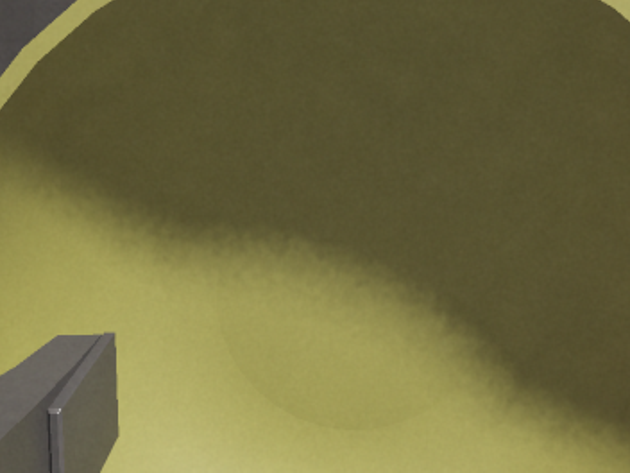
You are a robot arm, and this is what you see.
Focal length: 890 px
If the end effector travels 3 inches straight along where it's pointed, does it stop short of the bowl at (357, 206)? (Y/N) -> N.
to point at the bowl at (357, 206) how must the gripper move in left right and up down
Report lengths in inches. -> Left 0.1 inches / up 0.5 inches.
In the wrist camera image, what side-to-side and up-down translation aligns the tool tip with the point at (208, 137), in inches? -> Left 1.3 inches / up 1.1 inches.
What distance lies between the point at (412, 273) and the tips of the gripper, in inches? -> About 2.4 inches.
